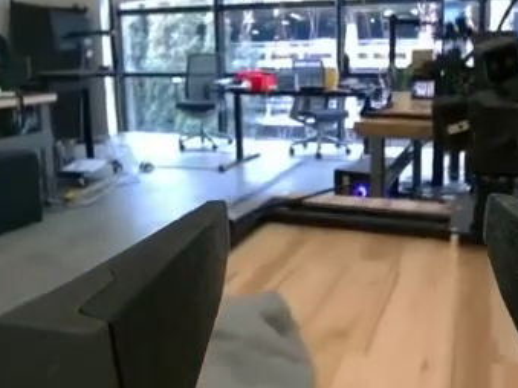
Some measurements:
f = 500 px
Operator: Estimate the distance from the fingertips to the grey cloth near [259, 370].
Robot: 317 millimeters from the fingertips.
